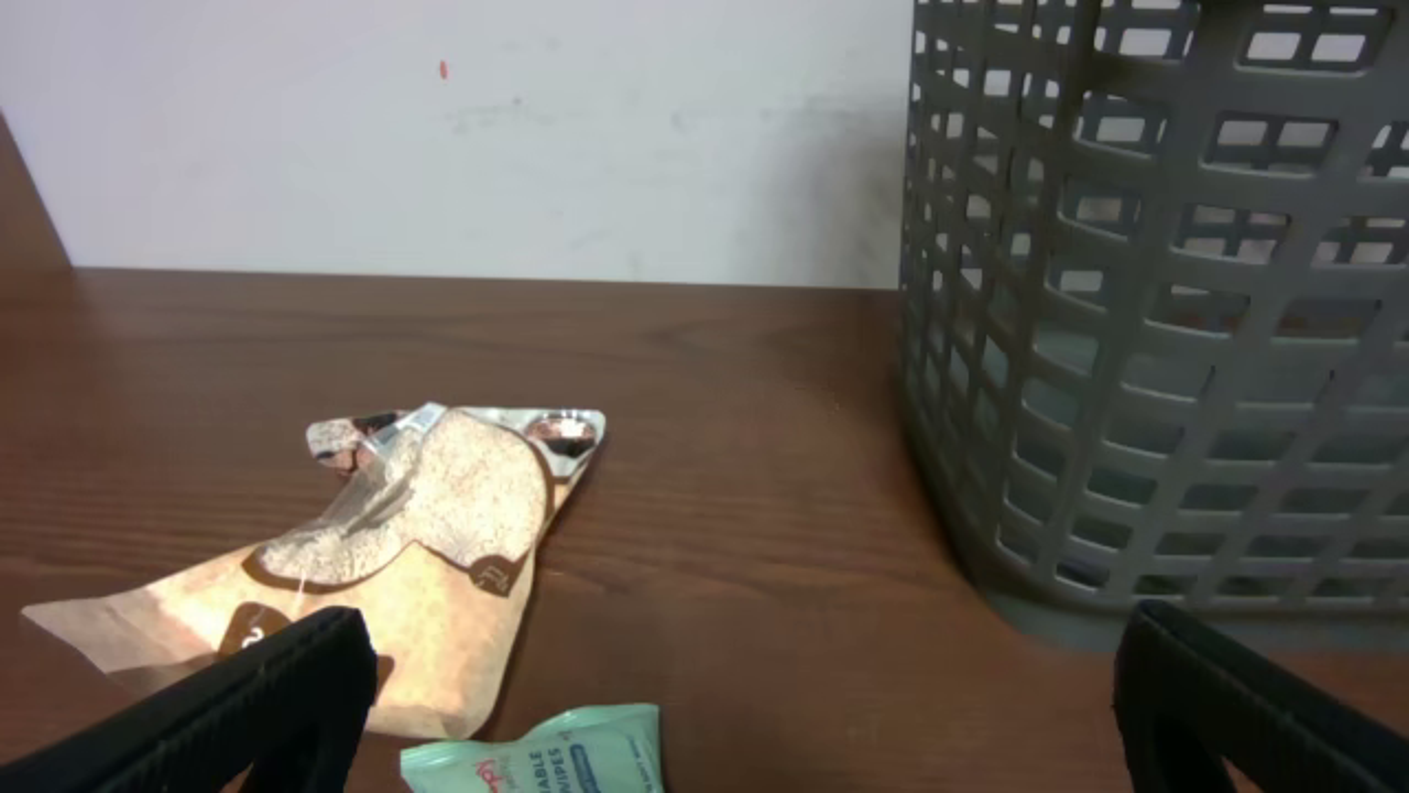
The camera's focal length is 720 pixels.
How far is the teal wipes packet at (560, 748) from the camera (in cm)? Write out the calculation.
Actual size ≈ 8.2 cm
Endpoints: (406, 748), (657, 748)
Size in the image = 657 - 406 = 251 px
Distance = focal length · actual size / size in the image = 720 · 8.2 / 251 = 23.5 cm
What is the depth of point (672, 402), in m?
0.459
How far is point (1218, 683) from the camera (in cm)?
7.0
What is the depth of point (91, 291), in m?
0.583
